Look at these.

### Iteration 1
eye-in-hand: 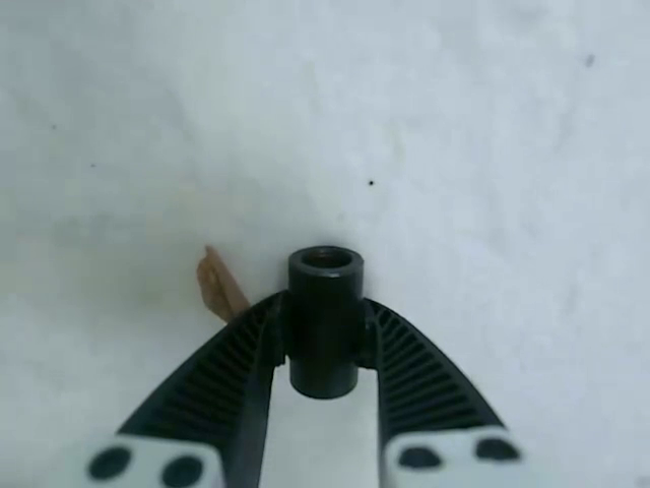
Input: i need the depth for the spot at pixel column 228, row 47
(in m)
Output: around 0.096 m

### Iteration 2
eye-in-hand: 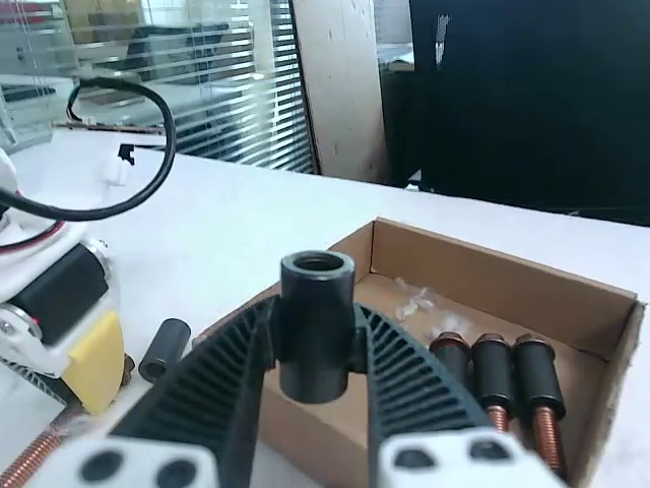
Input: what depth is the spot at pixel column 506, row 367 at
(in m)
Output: around 0.216 m
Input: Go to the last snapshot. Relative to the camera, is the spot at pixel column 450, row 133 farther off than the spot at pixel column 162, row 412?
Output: yes
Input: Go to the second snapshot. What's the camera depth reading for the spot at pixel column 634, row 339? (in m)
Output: around 0.202 m

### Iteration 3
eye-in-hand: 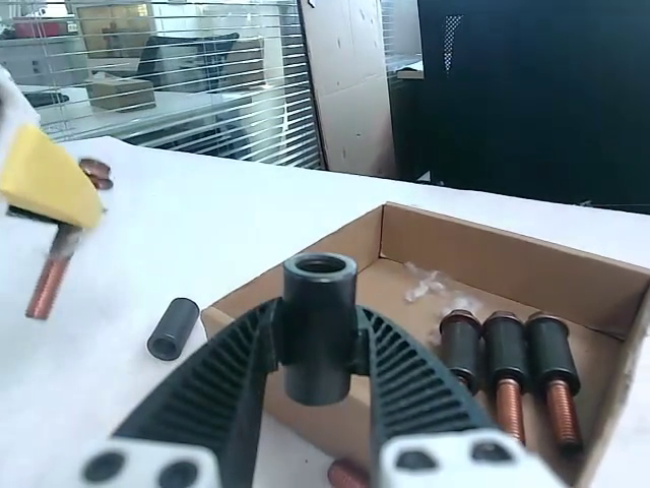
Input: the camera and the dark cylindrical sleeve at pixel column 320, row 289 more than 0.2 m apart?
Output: no
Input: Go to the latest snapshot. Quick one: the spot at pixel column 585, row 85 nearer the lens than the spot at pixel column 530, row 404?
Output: no

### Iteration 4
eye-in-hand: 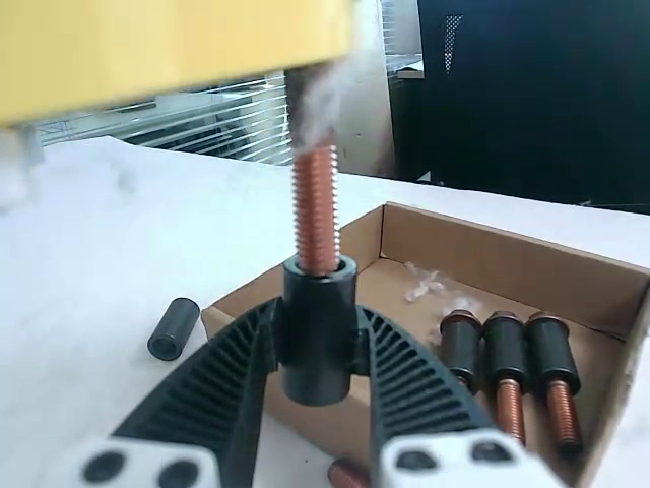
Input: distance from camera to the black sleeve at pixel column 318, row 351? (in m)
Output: around 0.116 m
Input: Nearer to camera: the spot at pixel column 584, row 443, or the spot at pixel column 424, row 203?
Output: the spot at pixel column 584, row 443
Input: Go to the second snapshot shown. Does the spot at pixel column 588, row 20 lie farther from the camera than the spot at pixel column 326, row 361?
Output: yes
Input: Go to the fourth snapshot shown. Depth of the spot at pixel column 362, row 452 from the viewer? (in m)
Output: around 0.168 m

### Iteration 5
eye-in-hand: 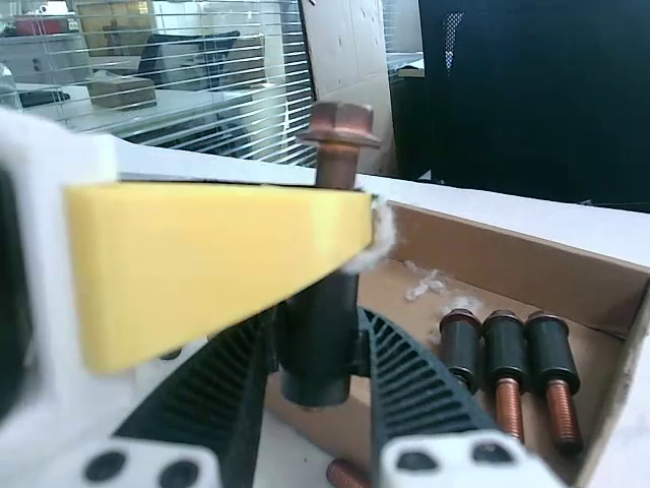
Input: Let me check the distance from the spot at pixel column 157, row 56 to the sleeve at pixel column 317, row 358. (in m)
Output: around 1.116 m
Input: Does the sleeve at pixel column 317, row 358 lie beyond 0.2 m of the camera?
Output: no
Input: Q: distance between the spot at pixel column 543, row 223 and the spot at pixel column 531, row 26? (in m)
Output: around 0.344 m
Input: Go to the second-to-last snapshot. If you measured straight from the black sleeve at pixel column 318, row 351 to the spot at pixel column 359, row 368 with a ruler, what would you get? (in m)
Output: around 0.012 m
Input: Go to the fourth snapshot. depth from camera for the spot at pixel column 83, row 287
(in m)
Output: around 0.312 m
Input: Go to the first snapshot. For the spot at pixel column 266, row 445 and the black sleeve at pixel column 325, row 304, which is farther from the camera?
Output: the spot at pixel column 266, row 445
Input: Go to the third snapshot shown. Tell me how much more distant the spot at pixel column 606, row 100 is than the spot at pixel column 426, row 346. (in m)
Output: around 0.348 m
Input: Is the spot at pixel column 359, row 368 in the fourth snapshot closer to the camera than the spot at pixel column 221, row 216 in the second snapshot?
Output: yes
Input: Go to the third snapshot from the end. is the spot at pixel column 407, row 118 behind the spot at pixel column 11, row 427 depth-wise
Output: yes
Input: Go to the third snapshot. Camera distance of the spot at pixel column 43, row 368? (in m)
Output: around 0.238 m
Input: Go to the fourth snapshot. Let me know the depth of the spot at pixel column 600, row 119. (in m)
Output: around 0.601 m
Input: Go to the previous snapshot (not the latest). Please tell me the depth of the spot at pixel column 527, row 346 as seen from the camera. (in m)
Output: around 0.218 m
